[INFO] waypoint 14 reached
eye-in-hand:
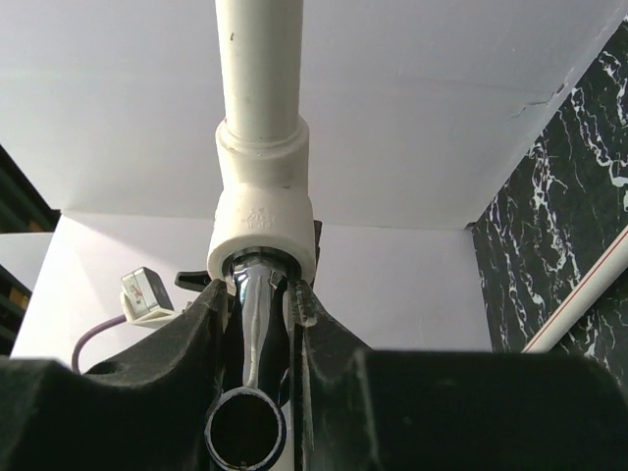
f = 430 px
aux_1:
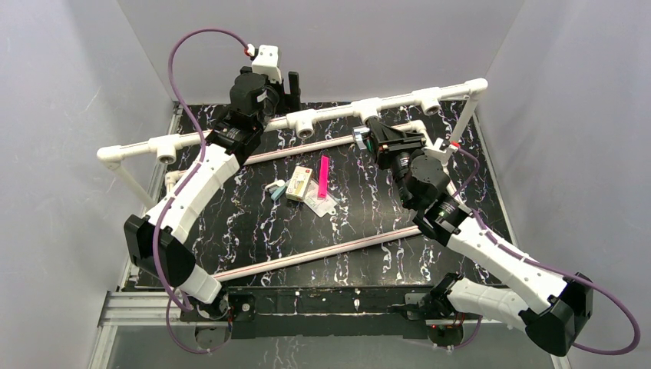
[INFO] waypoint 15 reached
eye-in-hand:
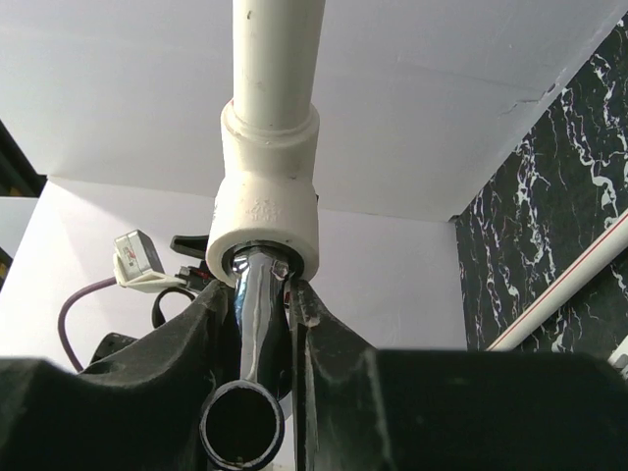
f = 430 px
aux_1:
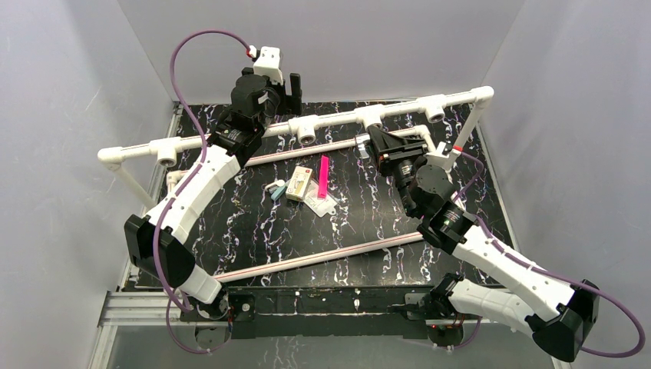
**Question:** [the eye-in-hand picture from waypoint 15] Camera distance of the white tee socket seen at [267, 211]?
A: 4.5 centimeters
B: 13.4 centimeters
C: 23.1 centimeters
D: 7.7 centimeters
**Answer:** B: 13.4 centimeters

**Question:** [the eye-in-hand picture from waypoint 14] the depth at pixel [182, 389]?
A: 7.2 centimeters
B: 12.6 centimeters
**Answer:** A: 7.2 centimeters

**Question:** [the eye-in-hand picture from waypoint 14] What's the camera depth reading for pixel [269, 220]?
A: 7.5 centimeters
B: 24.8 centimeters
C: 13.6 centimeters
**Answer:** C: 13.6 centimeters

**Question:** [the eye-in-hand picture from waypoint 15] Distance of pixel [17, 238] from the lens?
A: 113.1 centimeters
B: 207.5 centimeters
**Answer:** A: 113.1 centimeters

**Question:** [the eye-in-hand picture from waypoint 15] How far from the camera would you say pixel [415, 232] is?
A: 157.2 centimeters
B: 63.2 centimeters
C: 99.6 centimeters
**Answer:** C: 99.6 centimeters

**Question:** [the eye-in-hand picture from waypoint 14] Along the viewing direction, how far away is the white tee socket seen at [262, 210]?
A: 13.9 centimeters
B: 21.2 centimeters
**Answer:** A: 13.9 centimeters

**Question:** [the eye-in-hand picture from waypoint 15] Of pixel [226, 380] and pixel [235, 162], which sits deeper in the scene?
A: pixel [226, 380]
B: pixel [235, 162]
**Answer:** B: pixel [235, 162]

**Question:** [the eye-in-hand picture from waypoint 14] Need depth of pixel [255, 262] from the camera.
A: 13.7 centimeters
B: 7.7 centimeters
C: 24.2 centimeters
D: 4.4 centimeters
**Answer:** A: 13.7 centimeters

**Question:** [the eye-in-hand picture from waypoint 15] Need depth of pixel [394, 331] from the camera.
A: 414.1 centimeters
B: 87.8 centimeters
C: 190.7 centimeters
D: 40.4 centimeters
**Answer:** B: 87.8 centimeters

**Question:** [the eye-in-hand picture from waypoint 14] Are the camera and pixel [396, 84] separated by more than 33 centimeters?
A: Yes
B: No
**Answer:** A: Yes

